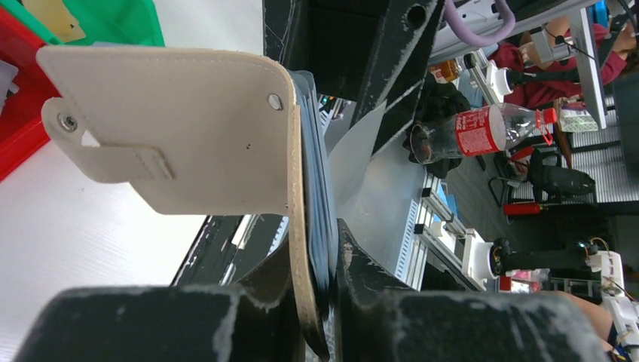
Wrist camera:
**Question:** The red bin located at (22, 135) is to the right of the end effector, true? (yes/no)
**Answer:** No.

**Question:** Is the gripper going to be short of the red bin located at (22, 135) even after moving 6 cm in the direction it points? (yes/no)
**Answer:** Yes.

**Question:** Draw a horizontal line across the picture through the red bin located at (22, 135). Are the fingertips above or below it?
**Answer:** Below.

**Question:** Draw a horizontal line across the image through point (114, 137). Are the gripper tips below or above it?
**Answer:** Below.

